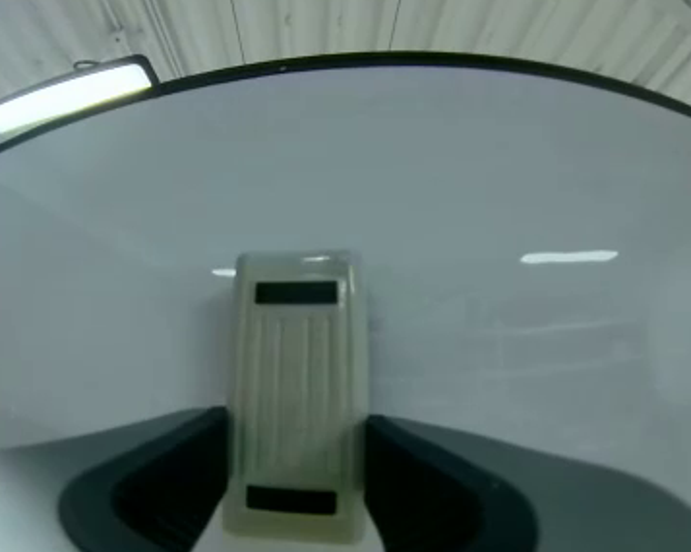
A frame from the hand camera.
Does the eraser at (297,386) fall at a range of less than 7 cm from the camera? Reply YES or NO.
NO
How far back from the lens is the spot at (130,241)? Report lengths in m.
0.165
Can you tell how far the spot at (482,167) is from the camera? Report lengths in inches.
7.0
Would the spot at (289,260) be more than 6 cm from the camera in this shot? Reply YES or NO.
YES
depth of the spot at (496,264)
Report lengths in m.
0.159
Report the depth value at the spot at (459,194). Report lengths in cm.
17.2
